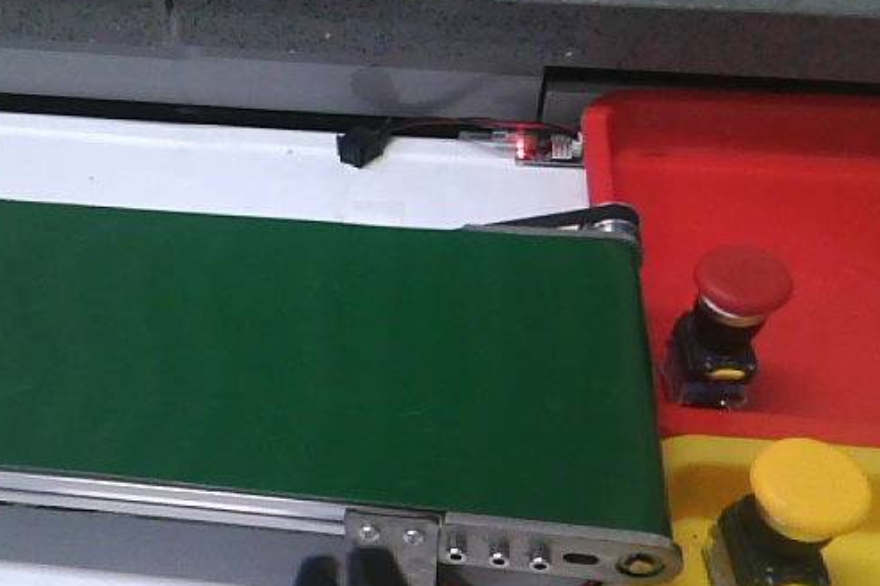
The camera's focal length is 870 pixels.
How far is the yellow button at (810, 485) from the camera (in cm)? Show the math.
Physical size ≈ 3.6 cm
Endpoints: (793, 438), (829, 538)
Apparent size = √((829 − 793)² + (538 − 438)²) = 106 px
Depth = focal length × physical size / apparent size = 870 × 3.6 / 106 = 29.5 cm
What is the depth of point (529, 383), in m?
0.329
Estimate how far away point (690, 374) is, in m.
0.378
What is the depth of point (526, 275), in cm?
36.5
